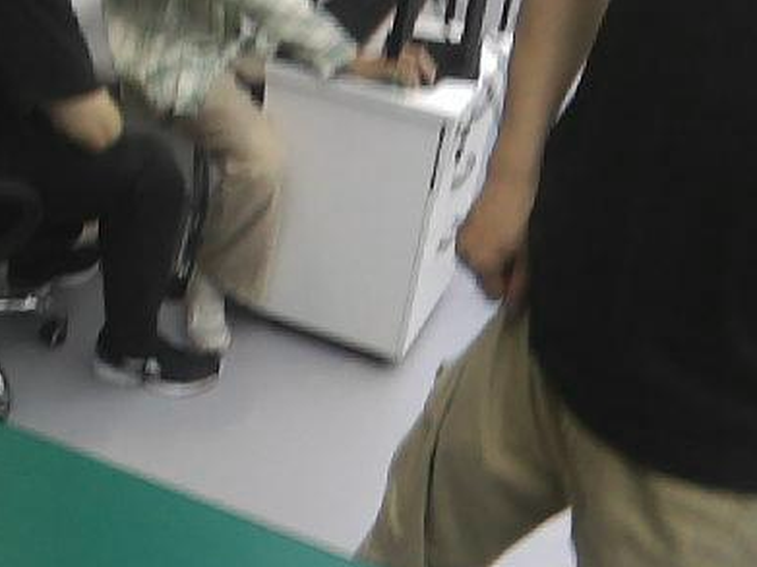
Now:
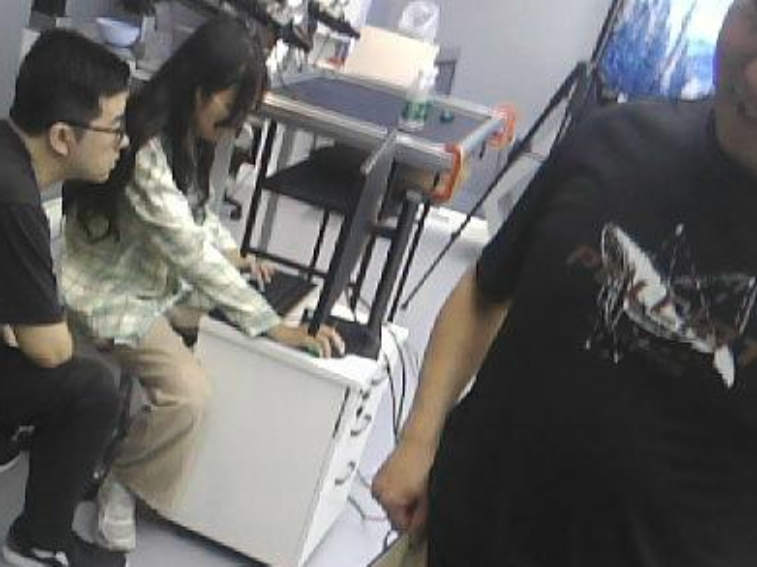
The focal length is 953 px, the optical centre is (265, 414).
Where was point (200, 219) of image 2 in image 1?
out of view
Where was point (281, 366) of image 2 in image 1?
[361, 113]
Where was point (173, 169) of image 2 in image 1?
out of view
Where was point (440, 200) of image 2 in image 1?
out of view
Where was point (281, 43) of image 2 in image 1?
out of view
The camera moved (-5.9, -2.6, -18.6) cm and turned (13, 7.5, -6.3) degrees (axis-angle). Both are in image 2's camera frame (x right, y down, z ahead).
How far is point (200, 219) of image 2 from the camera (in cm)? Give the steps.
Same point in image 1: out of view, so can't triangulate
Depth: about 217.8 cm
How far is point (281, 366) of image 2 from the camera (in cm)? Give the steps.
Same point in image 1: (361, 113)
Lens distortion: small
With the camera's turn undone = (361, 113) rotated by (-13, -7.5, 6.3) degrees = (254, 344)
Shift in x = 254 - 281 = -27 px
Pixels from centre = 254 - 265 = -11 px
Depth = (focal length * move right - pixels from centre * move ahead) / shift = (953 * (-5.9) - (-11) * (-18.6)) / (-27) = (-5622.7 - 204.6) / (-27) = -5827.3 / (-27) = 215.8 cm
